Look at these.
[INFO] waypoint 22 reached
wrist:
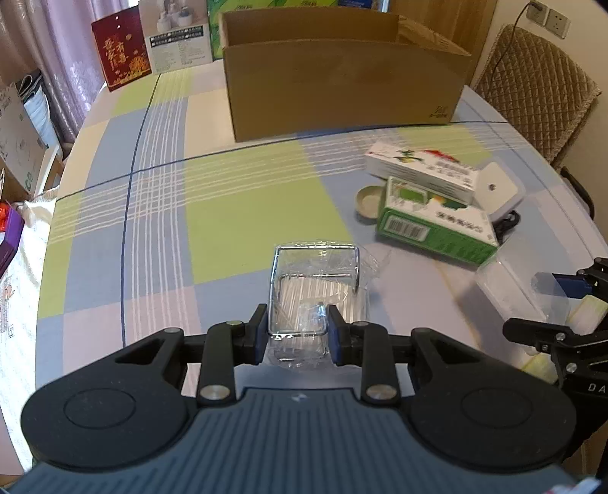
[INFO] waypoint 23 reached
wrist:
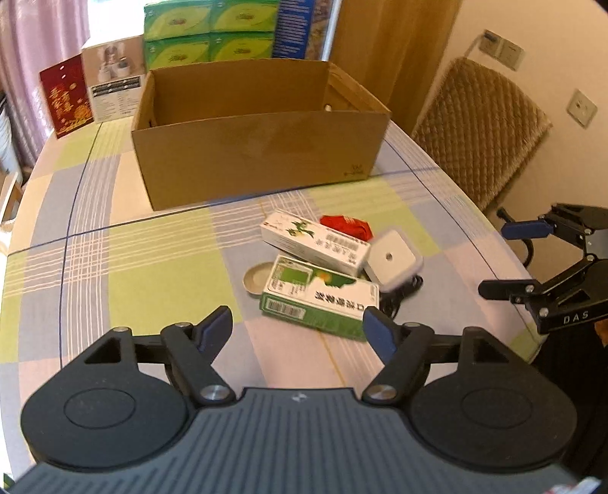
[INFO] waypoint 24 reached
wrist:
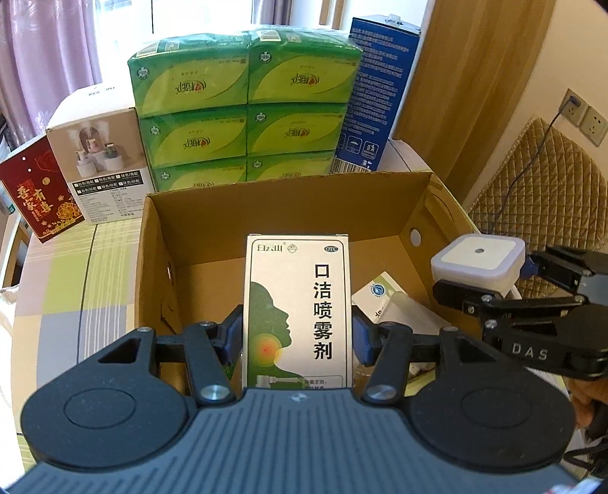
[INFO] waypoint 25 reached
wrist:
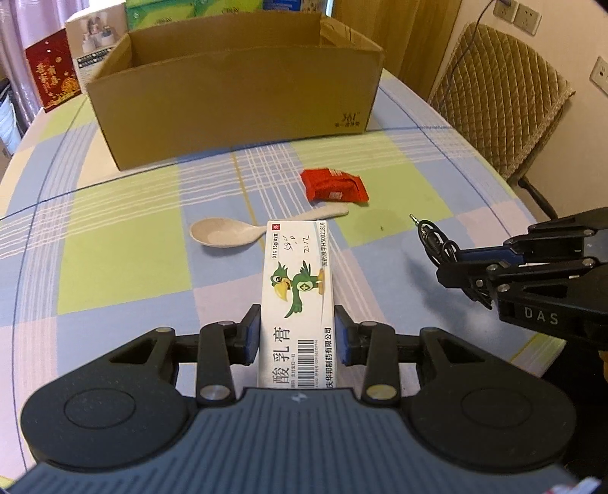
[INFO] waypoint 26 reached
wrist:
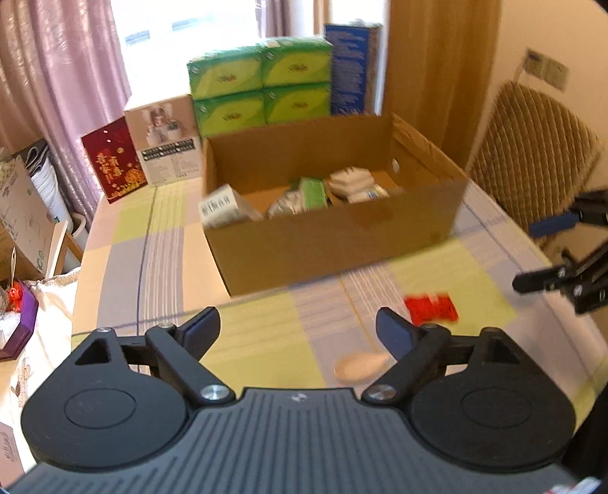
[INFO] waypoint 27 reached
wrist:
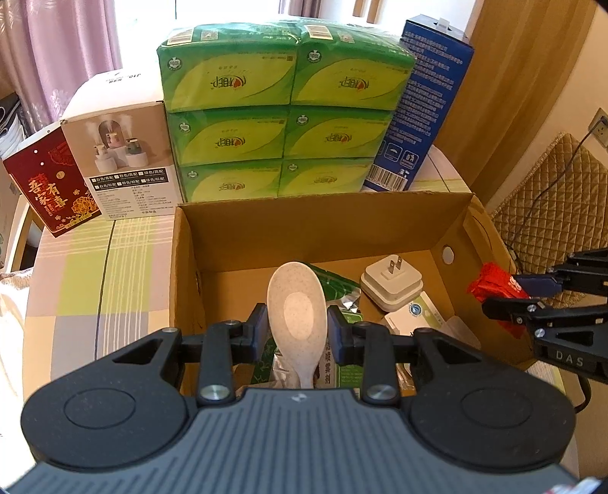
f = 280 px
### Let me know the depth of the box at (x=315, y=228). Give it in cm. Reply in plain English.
It's roughly 29.7 cm from the lens.

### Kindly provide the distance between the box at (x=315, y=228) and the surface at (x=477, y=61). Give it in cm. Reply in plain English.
My estimate is 49.2 cm.

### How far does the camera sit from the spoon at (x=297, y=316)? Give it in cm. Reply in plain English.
Maybe 15.5 cm.

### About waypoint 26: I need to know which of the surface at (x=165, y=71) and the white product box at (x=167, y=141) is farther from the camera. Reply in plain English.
I think the surface at (x=165, y=71).

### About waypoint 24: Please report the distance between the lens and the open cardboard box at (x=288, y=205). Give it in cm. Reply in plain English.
Approximately 30.8 cm.

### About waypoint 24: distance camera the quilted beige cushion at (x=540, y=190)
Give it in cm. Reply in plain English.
60.6 cm, roughly.

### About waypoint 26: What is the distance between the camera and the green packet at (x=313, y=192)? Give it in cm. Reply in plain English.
Looks like 38.4 cm.

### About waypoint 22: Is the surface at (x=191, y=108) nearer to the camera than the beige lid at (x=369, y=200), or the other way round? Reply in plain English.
The beige lid at (x=369, y=200) sits closer.

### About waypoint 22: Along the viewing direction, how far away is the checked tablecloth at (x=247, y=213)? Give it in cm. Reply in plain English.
Approximately 27.4 cm.

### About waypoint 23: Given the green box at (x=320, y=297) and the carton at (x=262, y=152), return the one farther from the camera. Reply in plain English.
Looks like the carton.

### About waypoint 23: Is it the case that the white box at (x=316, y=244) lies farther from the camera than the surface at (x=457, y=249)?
no

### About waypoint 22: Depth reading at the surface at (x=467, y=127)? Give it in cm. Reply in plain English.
The depth is 39.5 cm.

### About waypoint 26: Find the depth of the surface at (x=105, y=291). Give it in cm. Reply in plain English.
36.1 cm, roughly.

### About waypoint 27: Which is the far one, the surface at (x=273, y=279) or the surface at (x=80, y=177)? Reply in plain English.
the surface at (x=80, y=177)

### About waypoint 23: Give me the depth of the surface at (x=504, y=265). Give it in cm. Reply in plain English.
The camera is 39.2 cm from the surface at (x=504, y=265).

